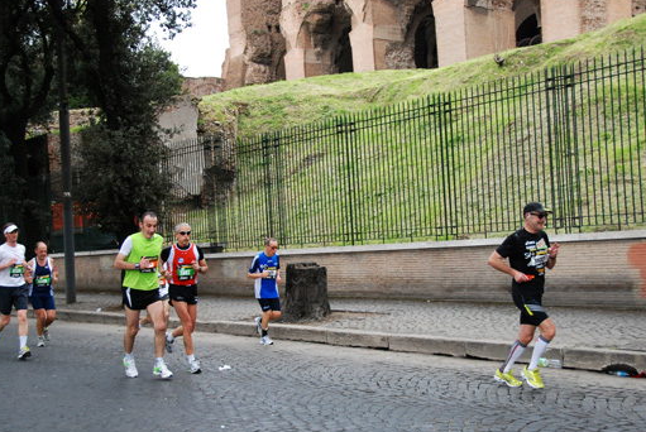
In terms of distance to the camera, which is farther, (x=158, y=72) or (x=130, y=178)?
(x=158, y=72)

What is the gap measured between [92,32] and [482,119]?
1156 centimetres

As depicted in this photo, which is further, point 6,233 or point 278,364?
point 6,233

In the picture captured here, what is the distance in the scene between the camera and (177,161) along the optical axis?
1743 cm

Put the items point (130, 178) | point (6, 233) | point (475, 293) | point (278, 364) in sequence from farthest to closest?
1. point (130, 178)
2. point (475, 293)
3. point (6, 233)
4. point (278, 364)

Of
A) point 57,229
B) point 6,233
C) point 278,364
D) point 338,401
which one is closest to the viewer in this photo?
point 338,401

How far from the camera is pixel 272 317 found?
9.95 metres

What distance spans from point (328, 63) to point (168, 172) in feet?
108

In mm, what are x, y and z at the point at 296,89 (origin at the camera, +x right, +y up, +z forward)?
(-1200, 5719, 30971)

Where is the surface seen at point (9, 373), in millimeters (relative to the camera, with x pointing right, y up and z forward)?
(-3767, -1891, 8127)

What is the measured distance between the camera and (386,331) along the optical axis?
957 centimetres

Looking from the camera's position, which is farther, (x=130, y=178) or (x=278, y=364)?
(x=130, y=178)

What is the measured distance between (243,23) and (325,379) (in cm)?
4800

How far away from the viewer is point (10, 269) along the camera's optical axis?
9.79 m

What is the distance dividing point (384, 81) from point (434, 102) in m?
17.7

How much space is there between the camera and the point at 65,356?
30.5 ft

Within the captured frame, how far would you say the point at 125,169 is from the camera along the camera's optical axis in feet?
48.5

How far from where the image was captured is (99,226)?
1605 centimetres

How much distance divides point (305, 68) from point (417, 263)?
115ft

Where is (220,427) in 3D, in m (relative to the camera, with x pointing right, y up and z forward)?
(-0.80, -1.64, 5.28)

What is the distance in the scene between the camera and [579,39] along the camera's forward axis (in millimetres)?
22325

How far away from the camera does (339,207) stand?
47.8 ft

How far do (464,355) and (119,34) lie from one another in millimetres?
12020
